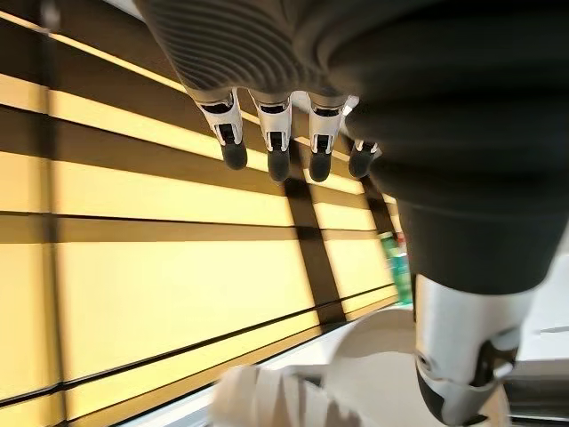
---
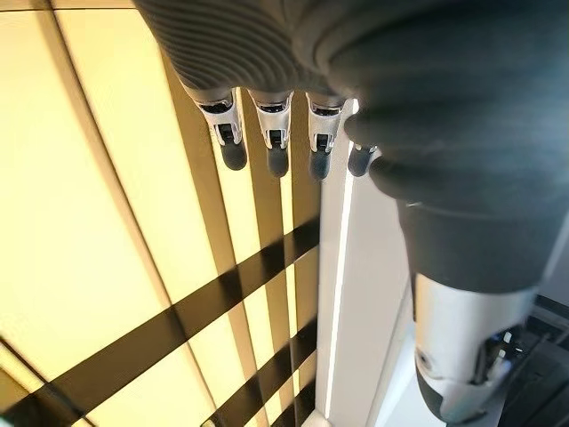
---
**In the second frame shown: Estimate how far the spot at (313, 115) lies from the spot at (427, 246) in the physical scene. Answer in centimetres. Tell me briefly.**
About 10.4 cm.

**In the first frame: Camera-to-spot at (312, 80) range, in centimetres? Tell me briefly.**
Depth: 8.5 cm.

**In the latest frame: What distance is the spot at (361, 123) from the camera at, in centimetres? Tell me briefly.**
Approximately 7.1 cm.

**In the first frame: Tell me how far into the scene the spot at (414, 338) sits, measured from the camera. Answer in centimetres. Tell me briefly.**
It's about 33.1 cm away.

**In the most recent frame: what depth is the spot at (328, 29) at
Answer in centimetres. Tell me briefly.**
About 5.9 cm from the camera.

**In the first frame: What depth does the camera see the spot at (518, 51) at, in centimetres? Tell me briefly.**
Roughly 4.7 cm from the viewpoint.

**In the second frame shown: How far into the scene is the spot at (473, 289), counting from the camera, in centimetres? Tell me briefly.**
Around 8.0 cm.

